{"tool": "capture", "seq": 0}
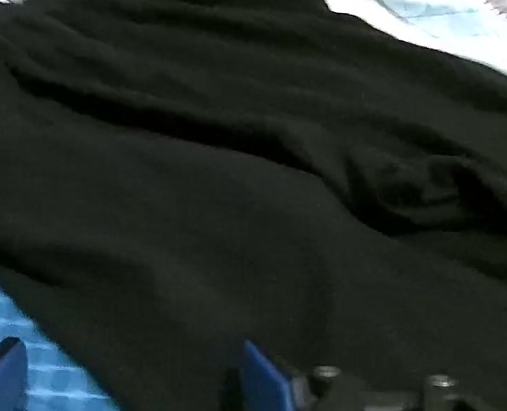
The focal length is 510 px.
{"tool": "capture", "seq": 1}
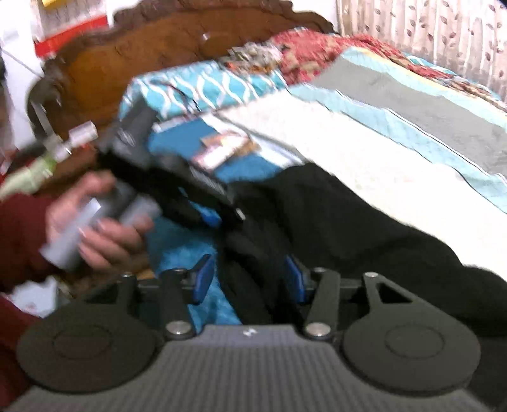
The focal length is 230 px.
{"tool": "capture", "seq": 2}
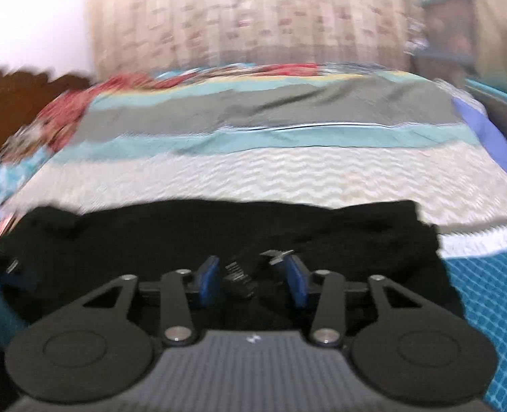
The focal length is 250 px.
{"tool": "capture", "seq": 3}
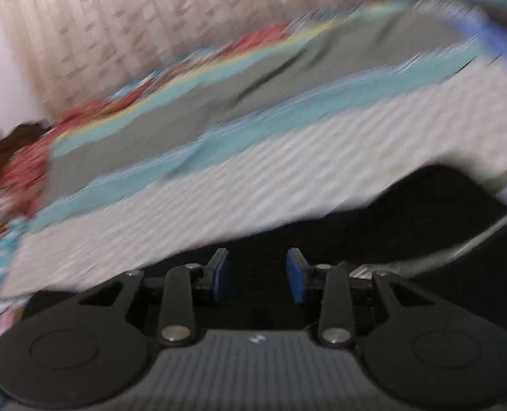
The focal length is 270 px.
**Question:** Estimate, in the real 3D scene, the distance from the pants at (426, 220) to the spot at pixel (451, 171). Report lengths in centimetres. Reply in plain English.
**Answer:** My estimate is 6.8 cm.

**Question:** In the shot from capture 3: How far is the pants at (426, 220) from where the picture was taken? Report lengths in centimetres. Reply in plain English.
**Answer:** It's about 18.7 cm away.

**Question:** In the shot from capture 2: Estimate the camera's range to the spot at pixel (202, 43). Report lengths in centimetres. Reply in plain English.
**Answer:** Close to 116.6 cm.

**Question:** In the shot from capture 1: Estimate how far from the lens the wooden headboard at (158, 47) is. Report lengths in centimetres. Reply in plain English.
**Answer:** 90.5 cm from the camera.

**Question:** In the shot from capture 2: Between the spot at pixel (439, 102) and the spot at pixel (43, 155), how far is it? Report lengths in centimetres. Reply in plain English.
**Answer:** Looks like 135.6 cm.

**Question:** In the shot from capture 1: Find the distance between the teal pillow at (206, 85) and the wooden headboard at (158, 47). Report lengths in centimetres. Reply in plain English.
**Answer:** Approximately 54.4 cm.

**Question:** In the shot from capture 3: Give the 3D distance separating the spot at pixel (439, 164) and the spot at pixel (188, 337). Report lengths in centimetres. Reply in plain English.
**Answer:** My estimate is 26.5 cm.

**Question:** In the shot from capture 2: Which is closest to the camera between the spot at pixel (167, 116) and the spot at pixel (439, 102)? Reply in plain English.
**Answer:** Pretty sure it's the spot at pixel (439, 102).

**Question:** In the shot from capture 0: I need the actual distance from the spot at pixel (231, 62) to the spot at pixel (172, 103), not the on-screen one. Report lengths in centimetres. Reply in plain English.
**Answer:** 6.7 cm

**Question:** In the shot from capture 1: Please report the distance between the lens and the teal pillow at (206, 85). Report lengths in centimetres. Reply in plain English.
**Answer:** About 68.3 cm from the camera.

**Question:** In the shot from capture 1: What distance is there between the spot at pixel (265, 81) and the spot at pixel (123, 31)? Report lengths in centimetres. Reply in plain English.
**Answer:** Looks like 78.1 cm.

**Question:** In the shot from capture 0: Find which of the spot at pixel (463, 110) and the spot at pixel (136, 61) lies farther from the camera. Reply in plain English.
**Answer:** The spot at pixel (463, 110), it's more distant.

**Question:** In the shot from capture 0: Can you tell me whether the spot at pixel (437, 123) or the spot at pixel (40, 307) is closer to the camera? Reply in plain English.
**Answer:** It looks like the spot at pixel (40, 307) is nearer.

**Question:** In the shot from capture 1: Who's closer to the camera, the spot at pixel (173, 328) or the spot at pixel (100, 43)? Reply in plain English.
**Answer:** The spot at pixel (173, 328) is nearer the lens.

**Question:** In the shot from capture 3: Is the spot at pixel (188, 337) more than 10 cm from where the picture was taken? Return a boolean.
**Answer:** False

